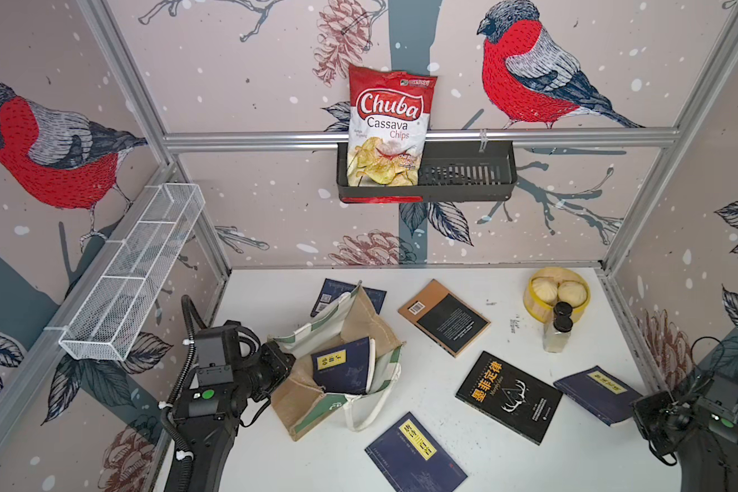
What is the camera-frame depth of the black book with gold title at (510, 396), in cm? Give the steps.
True span ~ 21.1 cm
Edges: (468, 374), (553, 419)
Span in the image = sqrt((553 - 468)**2 + (419 - 374)**2) = 96 px
Focal length ~ 400 px
Distance = focal length * true span / span in the image = 400 * 21.1 / 96 = 87.9 cm
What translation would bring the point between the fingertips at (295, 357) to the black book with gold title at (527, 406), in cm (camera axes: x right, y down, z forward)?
50.1, 12.8, 11.8
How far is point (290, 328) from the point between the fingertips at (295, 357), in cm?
6.3
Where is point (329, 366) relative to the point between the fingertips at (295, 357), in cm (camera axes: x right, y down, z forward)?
4.0, 4.4, 15.7
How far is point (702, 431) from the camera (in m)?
0.545
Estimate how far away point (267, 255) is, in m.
1.247
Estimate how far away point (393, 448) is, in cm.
87.1
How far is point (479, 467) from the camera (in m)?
0.862
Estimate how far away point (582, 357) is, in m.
1.028
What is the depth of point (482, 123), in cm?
95.5
